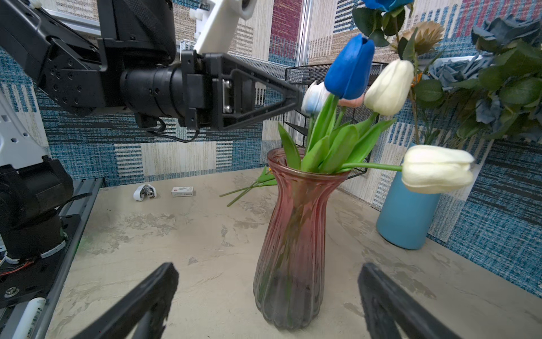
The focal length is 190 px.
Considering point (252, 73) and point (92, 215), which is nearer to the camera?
point (252, 73)

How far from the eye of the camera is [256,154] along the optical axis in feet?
2.908

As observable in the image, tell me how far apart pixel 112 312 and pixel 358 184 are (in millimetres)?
717

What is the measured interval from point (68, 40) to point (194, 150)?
0.544m

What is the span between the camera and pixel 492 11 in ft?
1.272

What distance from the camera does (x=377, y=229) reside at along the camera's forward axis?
19.05 inches

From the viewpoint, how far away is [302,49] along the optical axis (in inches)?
32.27

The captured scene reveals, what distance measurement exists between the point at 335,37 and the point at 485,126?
543 millimetres

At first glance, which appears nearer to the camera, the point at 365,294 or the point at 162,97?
the point at 365,294

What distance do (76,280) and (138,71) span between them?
322 mm

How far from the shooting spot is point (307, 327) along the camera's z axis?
26.6 cm

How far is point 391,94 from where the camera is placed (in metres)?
0.166

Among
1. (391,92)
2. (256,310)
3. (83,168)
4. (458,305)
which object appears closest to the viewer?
(391,92)

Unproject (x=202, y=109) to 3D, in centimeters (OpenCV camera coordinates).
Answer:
(-6.0, -5.0, 17.6)

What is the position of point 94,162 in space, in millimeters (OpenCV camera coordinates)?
(-541, -15, 595)

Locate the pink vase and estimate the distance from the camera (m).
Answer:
(290,234), 0.228 m

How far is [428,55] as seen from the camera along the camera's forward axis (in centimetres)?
46.0

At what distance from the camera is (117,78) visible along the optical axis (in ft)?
0.679
